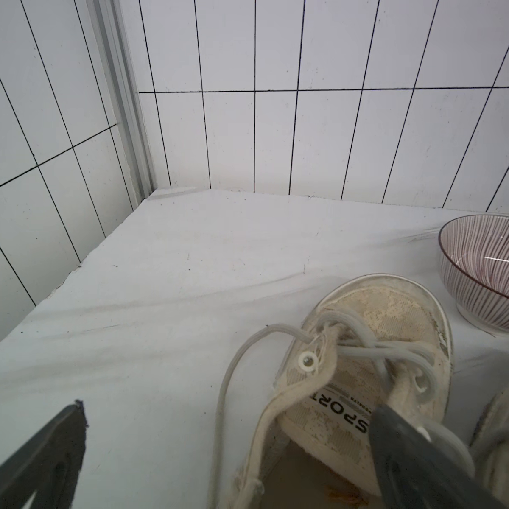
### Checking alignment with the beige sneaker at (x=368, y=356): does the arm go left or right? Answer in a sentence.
Measured against the claw, the beige sneaker at (x=368, y=356) lies right.

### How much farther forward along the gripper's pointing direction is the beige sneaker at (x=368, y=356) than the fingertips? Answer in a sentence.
The approach depth from the fingertips to the beige sneaker at (x=368, y=356) is about 3.2 centimetres.

